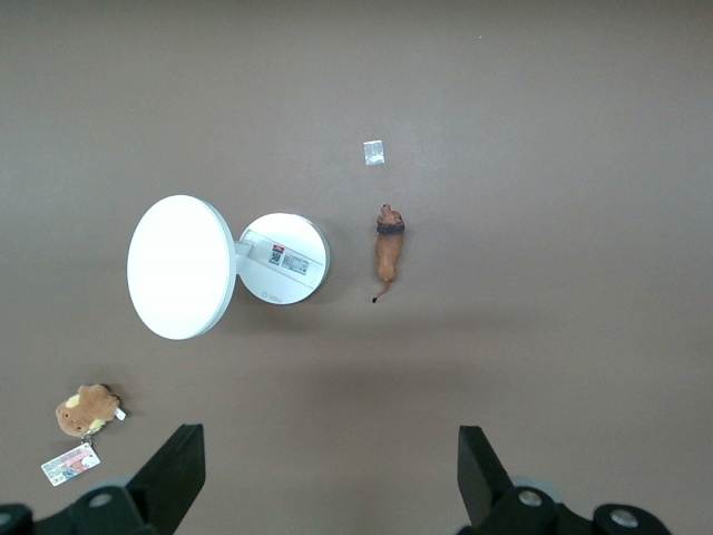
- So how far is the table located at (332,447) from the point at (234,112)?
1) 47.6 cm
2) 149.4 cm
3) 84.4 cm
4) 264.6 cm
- 1) 47.6 cm
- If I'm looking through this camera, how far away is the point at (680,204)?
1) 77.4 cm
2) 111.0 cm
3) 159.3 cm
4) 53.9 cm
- 4) 53.9 cm
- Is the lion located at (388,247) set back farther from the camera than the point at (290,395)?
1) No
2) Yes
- 1) No
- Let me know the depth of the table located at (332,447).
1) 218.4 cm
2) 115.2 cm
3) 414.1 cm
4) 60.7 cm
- 4) 60.7 cm
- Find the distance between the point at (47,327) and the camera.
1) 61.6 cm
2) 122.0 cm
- 1) 61.6 cm
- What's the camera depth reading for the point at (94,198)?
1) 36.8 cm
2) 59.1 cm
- 2) 59.1 cm
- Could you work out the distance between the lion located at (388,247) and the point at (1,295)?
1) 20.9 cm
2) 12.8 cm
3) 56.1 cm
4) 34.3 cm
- 3) 56.1 cm
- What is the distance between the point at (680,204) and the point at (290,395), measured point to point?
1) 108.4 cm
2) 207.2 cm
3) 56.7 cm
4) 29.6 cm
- 3) 56.7 cm
